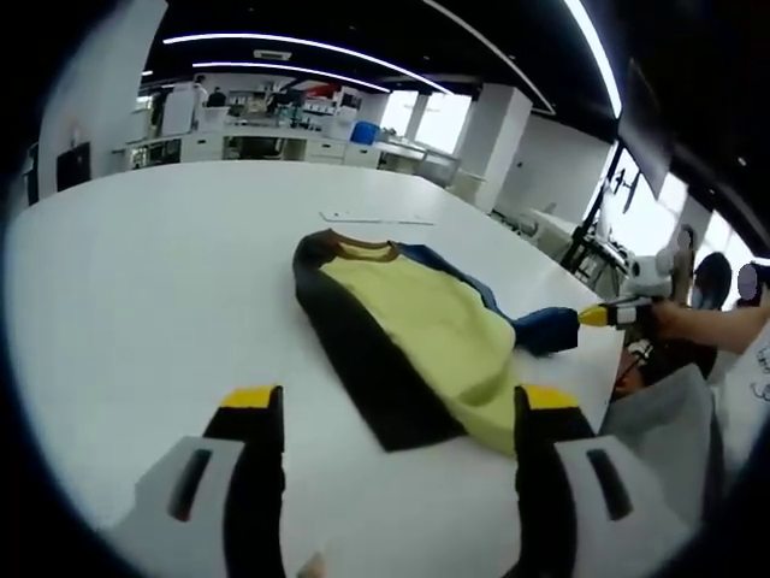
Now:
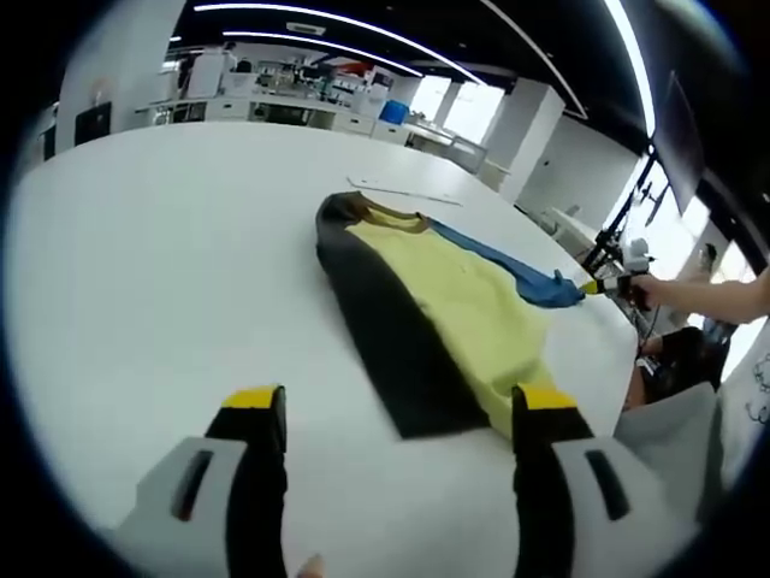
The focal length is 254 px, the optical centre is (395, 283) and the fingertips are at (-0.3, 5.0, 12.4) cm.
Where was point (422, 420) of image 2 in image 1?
[403, 434]
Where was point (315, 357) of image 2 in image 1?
[301, 387]
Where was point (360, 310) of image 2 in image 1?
[339, 343]
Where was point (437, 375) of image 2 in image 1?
[412, 394]
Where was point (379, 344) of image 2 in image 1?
[357, 372]
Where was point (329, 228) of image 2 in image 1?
[305, 269]
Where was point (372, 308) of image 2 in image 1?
[347, 341]
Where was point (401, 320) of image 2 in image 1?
[376, 349]
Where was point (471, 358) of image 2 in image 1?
[439, 378]
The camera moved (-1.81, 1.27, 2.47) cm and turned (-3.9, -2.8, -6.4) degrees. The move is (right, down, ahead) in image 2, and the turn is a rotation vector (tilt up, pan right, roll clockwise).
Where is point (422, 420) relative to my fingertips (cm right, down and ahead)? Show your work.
Same point in image 1: (403, 434)
Lens distortion: too large to triangulate
Depth by eye: about 16.8 cm
Right of the camera: about 2.0 cm
Down from the camera: about 10.1 cm
Offset = (right, down, depth) - fingertips = (2.0, 10.1, 16.8) - (-0.3, 5.0, 12.4) = (2.3, 5.1, 4.4) cm
Between the fingers? no
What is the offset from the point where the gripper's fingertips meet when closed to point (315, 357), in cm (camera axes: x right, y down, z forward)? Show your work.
Same point in image 1: (301, 387)
Lens distortion: too large to triangulate
Depth by eye: about 18.1 cm
Right of the camera: about -6.1 cm
Down from the camera: about 5.6 cm
Offset = (right, down, depth) - fingertips = (-6.1, 5.6, 18.1) - (-0.3, 5.0, 12.4) = (-5.8, 0.6, 5.7) cm
Between the fingers? no
